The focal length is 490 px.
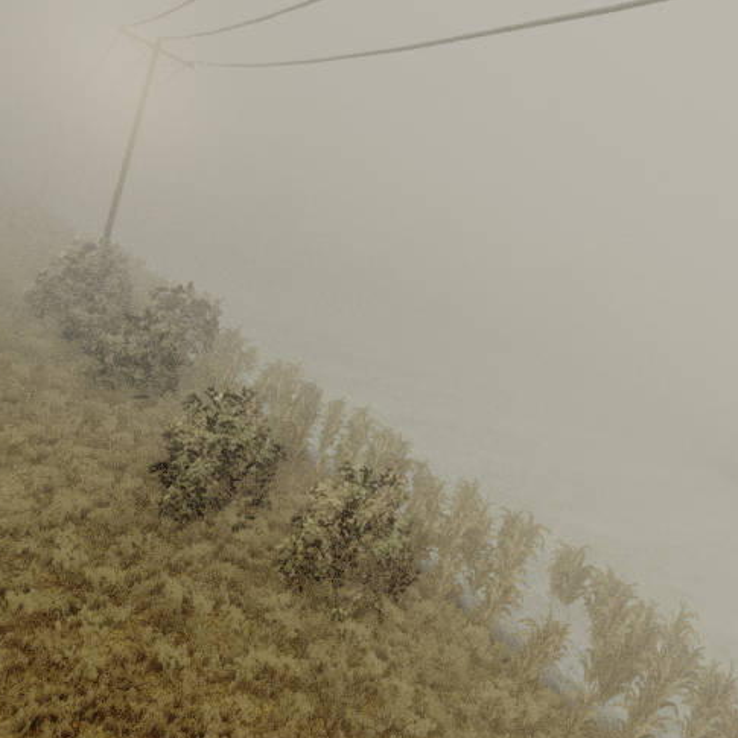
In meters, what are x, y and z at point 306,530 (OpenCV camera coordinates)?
(-1.30, 3.33, 10.22)

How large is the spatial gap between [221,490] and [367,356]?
24.3m

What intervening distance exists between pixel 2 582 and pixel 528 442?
2585cm

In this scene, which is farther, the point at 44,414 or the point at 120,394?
the point at 120,394

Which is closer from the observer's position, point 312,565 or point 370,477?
point 312,565

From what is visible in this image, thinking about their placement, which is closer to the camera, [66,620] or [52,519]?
[66,620]

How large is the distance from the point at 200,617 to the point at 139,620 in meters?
1.03

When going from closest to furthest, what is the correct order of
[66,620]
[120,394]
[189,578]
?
[66,620], [189,578], [120,394]

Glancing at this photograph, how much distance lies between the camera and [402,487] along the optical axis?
35.2ft

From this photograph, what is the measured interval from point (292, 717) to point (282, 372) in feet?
46.2

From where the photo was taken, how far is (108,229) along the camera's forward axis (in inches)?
828

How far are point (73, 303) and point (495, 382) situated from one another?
34684mm

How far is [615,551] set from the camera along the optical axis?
18.3 meters

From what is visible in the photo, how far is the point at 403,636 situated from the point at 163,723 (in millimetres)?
4570

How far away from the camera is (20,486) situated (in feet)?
34.6

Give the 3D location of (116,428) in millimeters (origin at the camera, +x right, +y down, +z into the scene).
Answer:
(-6731, 1565, 12975)

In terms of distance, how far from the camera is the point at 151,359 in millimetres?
15583

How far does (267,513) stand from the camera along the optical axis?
39.9ft

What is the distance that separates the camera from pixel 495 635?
11194 millimetres

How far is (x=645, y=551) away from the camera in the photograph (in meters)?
19.3

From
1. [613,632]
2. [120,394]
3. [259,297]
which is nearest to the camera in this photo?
[613,632]

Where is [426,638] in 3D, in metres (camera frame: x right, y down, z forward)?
(1.17, 5.44, 10.07)
